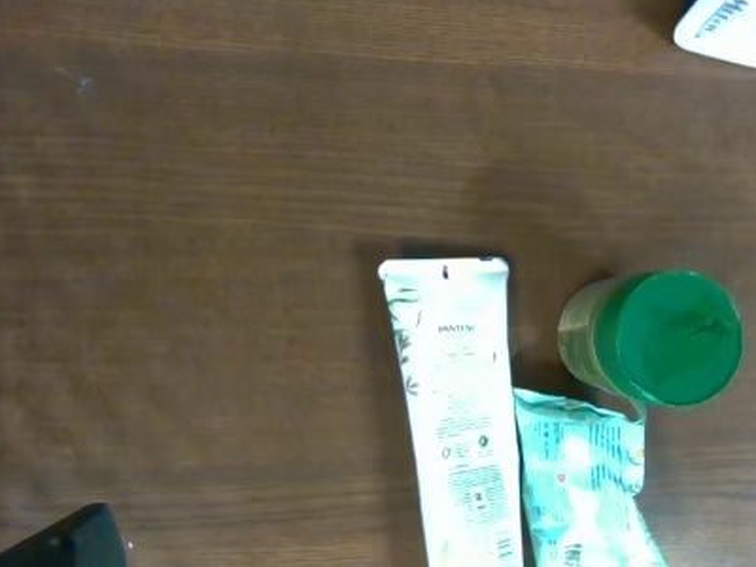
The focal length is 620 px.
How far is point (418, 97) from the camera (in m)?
0.363
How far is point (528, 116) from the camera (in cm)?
37.1
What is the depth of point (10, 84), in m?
0.333
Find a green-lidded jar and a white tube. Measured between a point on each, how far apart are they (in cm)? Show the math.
Green-lidded jar: at (649, 326), depth ≈ 28.9 cm
White tube: at (446, 292), depth ≈ 34.0 cm
Gap in the image plane ≈ 9.6 cm
Depth gap = 34.0 - 28.9 = 5.1 cm
Distance = √(gap in the image plane² + depth gap²) = √(9.6² + 5.1²) = 10.9 cm
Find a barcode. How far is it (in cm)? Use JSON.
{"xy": [573, 552], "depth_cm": 34.3}
